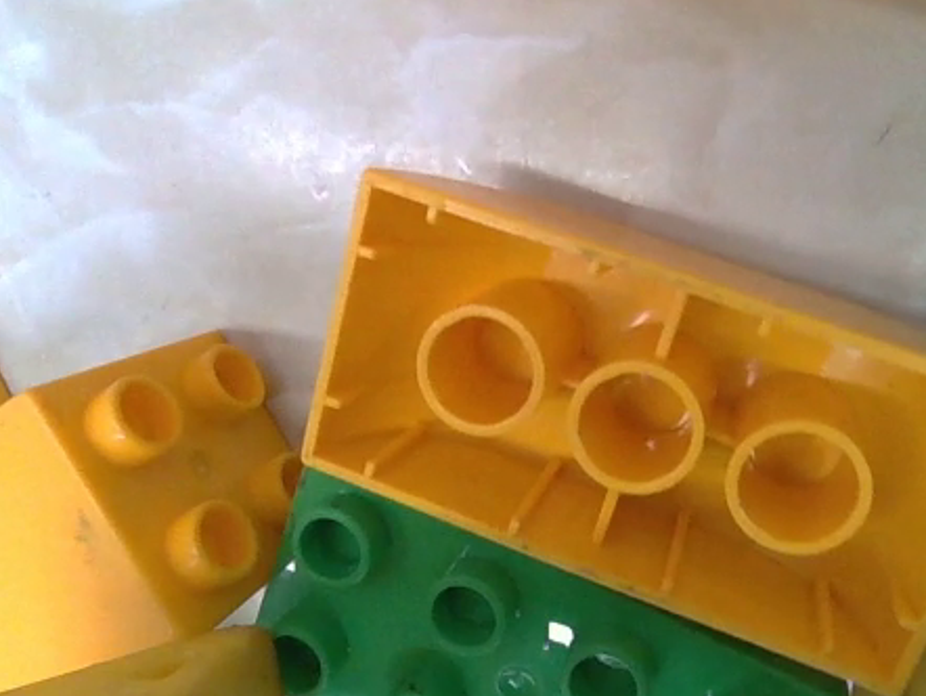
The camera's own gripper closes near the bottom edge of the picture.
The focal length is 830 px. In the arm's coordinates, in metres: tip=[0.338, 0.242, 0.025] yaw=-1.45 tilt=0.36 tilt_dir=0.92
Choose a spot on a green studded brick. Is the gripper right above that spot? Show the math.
Green studded brick: pixel (541, 671)
Going straight down, the gripper lands at: (567, 666)
Gap right in the picture ≈ -0.002 m
Gap up in the picture ≈ 0.001 m
Picture right, in the arm's axes = (cos(yaw), sin(yaw)) = (cos(-1.45), sin(-1.45)) = (0.121, -0.993)
Picture up, in the arm's axes = (-sin(yaw), cos(yaw)) = (0.993, 0.121)
Move = gap right · picture right + gap up · picture up = -0.002 · (0.121, -0.993) + 0.001 · (0.993, 0.121) = (0.001, 0.002) m
Goal = tip + move = (0.338, 0.242) + (0.001, 0.002) = (0.339, 0.244) m
Length of the move = √(0.001² + 0.002²) = 0.002 m
Lined up (within 0.02 m)? 0.002 < 0.02, so yes
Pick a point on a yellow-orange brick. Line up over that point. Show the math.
Yellow-orange brick: pixel (667, 420)
Going straight down, the gripper lands at: (567, 666)
Gap right in the picture ≈ 0.011 m
Gap up in the picture ≈ 0.029 m
Picture right, in the arm's axes = (cos(yaw), sin(yaw)) = (cos(-1.45), sin(-1.45)) = (0.121, -0.993)
Picture up, in the arm's axes = (-sin(yaw), cos(yaw)) = (0.993, 0.121)
Move = gap right · picture right + gap up · picture up = 0.011 · (0.121, -0.993) + 0.029 · (0.993, 0.121) = (0.030, -0.007) m
Goal = tip + move = (0.338, 0.242) + (0.030, -0.007) = (0.368, 0.235) m
Length of the move = √(0.030² + (-0.007)²) = 0.031 m
Lined up already (within 0.02 m)? 0.031 ≥ 0.02, so no
